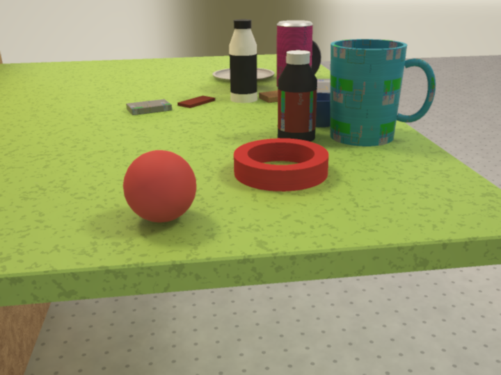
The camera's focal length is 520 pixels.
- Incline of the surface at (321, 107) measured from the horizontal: 88°
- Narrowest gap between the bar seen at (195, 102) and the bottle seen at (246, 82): 0.027 meters
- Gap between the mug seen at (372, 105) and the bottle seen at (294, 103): 0.018 meters
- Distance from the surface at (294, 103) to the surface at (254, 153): 0.104 meters
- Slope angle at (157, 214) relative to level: 62°
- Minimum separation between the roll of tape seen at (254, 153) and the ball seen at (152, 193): 0.077 meters
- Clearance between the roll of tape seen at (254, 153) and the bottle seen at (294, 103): 0.053 meters
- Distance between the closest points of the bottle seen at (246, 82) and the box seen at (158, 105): 0.112 meters
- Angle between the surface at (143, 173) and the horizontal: 49°
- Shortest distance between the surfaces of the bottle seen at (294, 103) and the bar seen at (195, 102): 0.207 meters
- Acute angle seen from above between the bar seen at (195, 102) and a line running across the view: 52°
